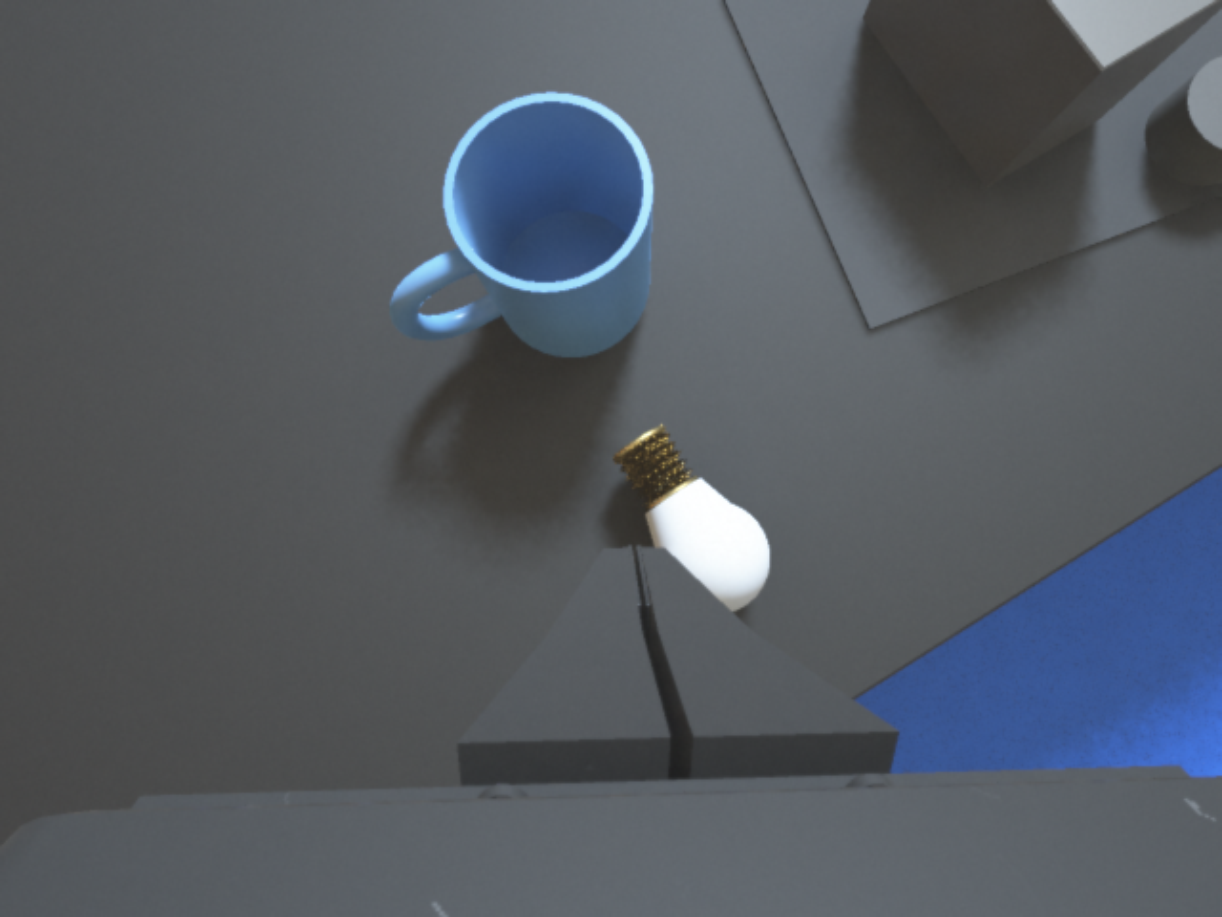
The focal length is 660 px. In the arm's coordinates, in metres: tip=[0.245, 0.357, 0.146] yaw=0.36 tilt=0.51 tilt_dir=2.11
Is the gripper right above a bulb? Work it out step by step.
Bulb: at (695, 520)
Spot straight below the gripper: (637, 550)
Error right in the image ~ 0.022 m
Error up in the image ~ 0.011 m
Image right, in the arm's axes = (cos(yaw), sin(yaw)) = (cos(0.36), sin(0.36)) = (0.936, 0.352)
Image up, in the arm's axes = (-sin(yaw), cos(yaw)) = (-0.352, 0.936)
Move = error right * image right + error up * image up = 0.022 * (0.936, 0.352) + 0.011 * (-0.352, 0.936) = (0.017, 0.018) m
Goal = tip + move = (0.245, 0.357) + (0.017, 0.018) = (0.262, 0.375) m
Length of the move = sqrt(0.017**2 + 0.018**2) = 0.025 m
Lined up (within 0.02 m)? 0.025 >= 0.02, so no
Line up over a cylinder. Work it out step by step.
Cylinder: at (1190, 128)
Spot straight below the gripper: (637, 550)
Error right in the image ~ 0.227 m
Error up in the image ~ 0.168 m
Image right, in the arm's axes = (cos(yaw), sin(yaw)) = (cos(0.36), sin(0.36)) = (0.936, 0.352)
Image up, in the arm's axes = (-sin(yaw), cos(yaw)) = (-0.352, 0.936)
Move = error right * image right + error up * image up = 0.227 * (0.936, 0.352) + 0.168 * (-0.352, 0.936) = (0.153, 0.237) m
Goal = tip + move = (0.245, 0.357) + (0.153, 0.237) = (0.398, 0.594) m
Length of the move = sqrt(0.153**2 + 0.237**2) = 0.282 m
Lined up before moving (within 0.02 m)? 0.282 >= 0.02, so no
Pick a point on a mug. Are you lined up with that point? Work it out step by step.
Mug: at (543, 224)
Spot straight below the gripper: (637, 550)
Error right in the image ~ -0.041 m
Error up in the image ~ 0.145 m
Image right, in the arm's axes = (cos(yaw), sin(yaw)) = (cos(0.36), sin(0.36)) = (0.936, 0.352)
Image up, in the arm's axes = (-sin(yaw), cos(yaw)) = (-0.352, 0.936)
Move = error right * image right + error up * image up = -0.041 * (0.936, 0.352) + 0.145 * (-0.352, 0.936) = (-0.089, 0.121) m
Goal = tip + move = (0.245, 0.357) + (-0.089, 0.121) = (0.156, 0.478) m
Length of the move = sqrt((-0.089)**2 + 0.121**2) = 0.150 m
Lined up (within 0.02 m)? 0.150 >= 0.02, so no
